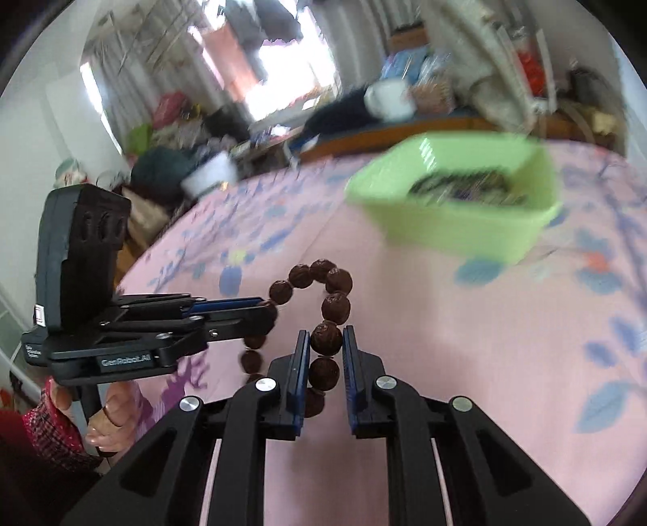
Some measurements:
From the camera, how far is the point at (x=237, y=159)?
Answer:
Roughly 181.0 cm from the viewpoint.
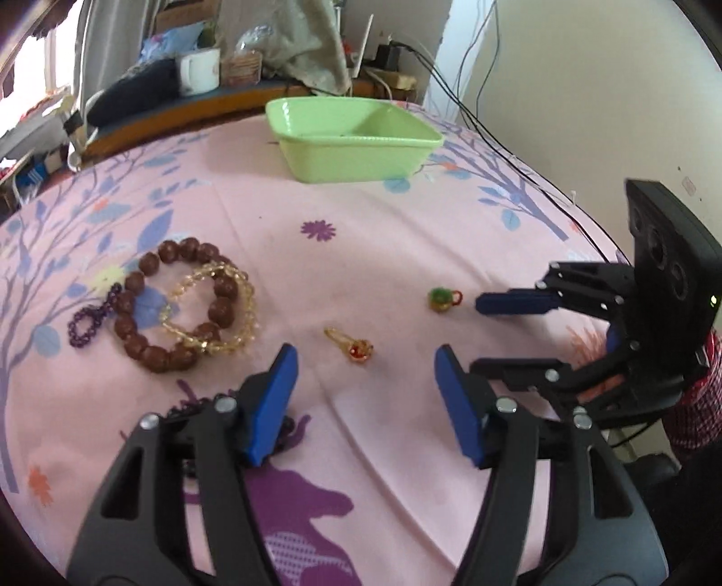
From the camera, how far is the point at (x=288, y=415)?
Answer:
Roughly 12.0 cm from the viewpoint.
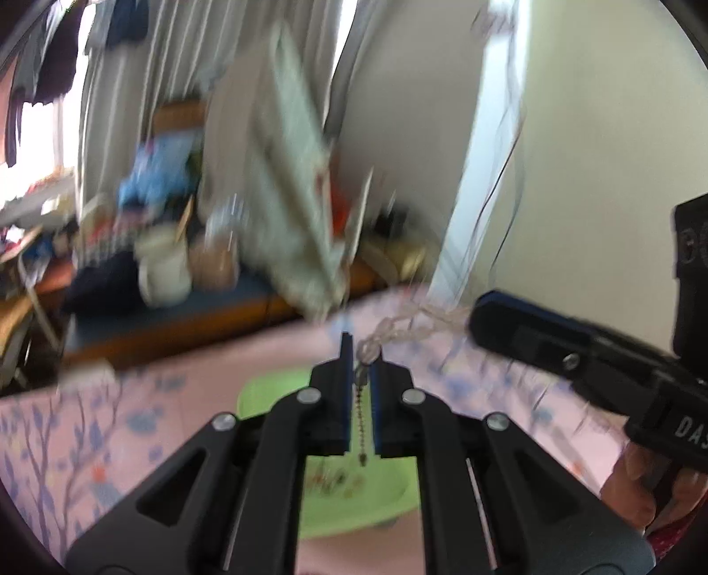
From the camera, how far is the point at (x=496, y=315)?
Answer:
Roughly 8.8 cm from the viewpoint.
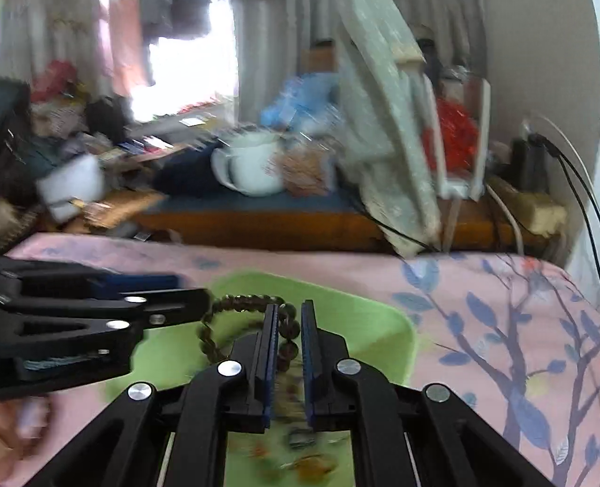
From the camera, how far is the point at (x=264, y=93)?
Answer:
Roughly 140.0 cm from the viewpoint.
